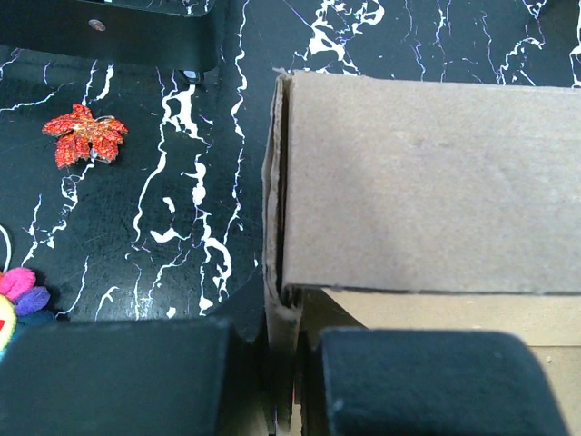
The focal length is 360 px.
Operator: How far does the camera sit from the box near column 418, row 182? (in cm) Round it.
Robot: It's 8cm away.
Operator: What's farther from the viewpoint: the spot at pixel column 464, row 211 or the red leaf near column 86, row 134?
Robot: I think the red leaf near column 86, row 134.
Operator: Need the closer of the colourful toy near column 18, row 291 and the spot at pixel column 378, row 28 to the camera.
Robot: That's the colourful toy near column 18, row 291.
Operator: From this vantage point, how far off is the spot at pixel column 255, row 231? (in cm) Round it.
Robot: Roughly 23cm.
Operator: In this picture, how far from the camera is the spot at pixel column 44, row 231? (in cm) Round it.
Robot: Approximately 21cm.
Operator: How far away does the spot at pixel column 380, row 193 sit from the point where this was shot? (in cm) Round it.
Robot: I'd estimate 8cm.
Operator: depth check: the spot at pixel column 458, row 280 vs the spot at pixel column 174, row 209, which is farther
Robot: My answer is the spot at pixel column 174, row 209.
